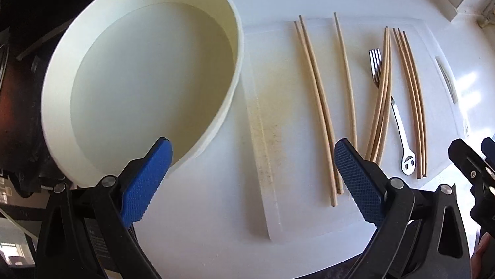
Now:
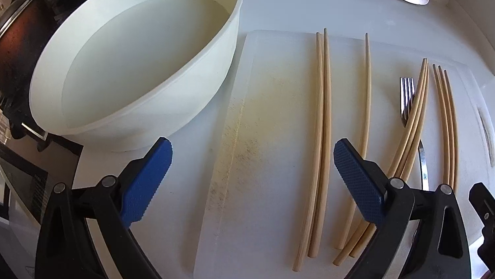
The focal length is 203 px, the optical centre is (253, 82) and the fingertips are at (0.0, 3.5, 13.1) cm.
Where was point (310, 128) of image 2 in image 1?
[311, 104]
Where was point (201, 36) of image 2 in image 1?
[195, 43]
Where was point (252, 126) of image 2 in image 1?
[270, 115]
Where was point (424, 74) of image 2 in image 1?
[387, 41]
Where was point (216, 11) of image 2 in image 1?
[199, 16]
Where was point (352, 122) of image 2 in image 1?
[339, 91]
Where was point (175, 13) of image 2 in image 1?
[157, 27]
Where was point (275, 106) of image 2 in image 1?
[281, 94]
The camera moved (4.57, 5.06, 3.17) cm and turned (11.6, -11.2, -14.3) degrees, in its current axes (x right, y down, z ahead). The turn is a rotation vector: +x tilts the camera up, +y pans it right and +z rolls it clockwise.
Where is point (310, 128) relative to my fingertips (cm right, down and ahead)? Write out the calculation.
Same point in image 1: (311, 104)
Lens distortion: small
With the camera's turn undone = (311, 104) rotated by (-11.6, 11.2, 14.3) degrees = (347, 172)
Shift in y = 172 - 128 = 44 px
Pixels from centre = 172 - 82 = 90 px
Depth = (focal length · move down - pixels from centre · move ahead) / shift = (203 · 5.06 - 90 · 3.17) / 44 = (1027.18 - 285.3) / 44 = 741.88 / 44 = 16.9 cm
Right of the camera ≈ 5.0 cm
Down from the camera ≈ 4.0 cm
From the fingertips = (right, down, depth) - fingertips = (5.0, 4.0, 16.9) - (0.0, 3.5, 13.1) = (5.0, 0.5, 3.8) cm
Between the fingers? no
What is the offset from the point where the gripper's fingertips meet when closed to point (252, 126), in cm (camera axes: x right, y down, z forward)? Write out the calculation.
Same point in image 1: (270, 115)
Lens distortion: small
With the camera's turn undone = (270, 115) rotated by (-11.6, 11.2, 14.3) degrees = (298, 170)
Shift in x = 298 - 252 = 46 px
Pixels from centre = 298 - 253 = 45 px
Depth = (focal length · move right - pixels from centre · move ahead) / shift = (203 · 4.57 - 45 · 3.17) / 46 = (927.71 - 142.65) / 46 = 785.06 / 46 = 17.1 cm
Right of the camera = (x - centre x) · depth / focal length = (252 - 253) · 17.1 / 203 = -0.1 cm
Down from the camera = (y - centre y) · depth / focal length = (126 - 82) · 17.1 / 203 = 3.7 cm
From the fingertips = (right, down, depth) - fingertips = (-0.1, 3.7, 17.1) - (0.0, 3.5, 13.1) = (-0.1, 0.2, 4.0) cm
Between the fingers? no
